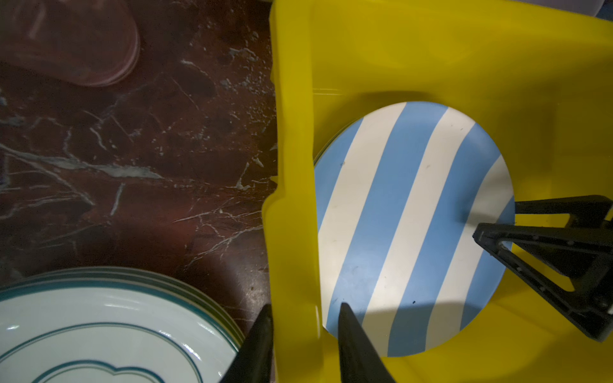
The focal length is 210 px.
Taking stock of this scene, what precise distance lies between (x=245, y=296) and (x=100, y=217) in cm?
11.4

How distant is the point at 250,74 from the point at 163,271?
0.151 m

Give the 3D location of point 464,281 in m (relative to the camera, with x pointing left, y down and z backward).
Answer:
(-0.142, 0.077, -0.193)

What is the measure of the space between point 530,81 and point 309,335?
26.4 cm

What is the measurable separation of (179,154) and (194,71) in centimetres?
5.6

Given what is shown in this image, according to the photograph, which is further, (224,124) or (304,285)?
(224,124)

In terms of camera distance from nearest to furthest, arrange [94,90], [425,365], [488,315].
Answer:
[94,90], [425,365], [488,315]

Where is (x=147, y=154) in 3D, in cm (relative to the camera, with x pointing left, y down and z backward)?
(11.0, -2.3, -14.9)

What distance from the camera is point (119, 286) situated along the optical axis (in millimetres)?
119

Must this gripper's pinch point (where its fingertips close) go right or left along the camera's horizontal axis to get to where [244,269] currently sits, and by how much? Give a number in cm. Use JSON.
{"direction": "left", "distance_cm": 4.9}

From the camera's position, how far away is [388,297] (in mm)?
180

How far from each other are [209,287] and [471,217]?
0.228 m

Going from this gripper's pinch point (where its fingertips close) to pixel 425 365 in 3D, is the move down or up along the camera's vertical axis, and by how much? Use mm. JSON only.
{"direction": "down", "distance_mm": 83}

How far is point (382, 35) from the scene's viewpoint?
0.119 meters

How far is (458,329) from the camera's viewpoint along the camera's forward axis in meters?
0.193

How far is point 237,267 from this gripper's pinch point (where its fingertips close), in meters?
0.096

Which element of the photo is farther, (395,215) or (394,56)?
(395,215)

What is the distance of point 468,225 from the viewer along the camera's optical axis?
19.0cm

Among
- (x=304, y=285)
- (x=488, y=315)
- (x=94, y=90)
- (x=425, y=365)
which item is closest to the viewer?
(x=304, y=285)

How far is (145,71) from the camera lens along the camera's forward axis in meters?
0.144

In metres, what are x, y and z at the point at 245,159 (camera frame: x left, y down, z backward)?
(0.047, -0.023, -0.167)

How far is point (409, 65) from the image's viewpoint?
151 mm

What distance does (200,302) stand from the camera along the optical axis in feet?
0.448

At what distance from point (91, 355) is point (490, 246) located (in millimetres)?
286

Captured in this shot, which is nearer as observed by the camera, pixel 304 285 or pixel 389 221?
pixel 304 285

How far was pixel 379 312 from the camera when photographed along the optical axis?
0.588ft

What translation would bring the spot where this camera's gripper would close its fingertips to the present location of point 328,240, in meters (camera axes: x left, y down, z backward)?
(-0.018, -0.015, -0.073)
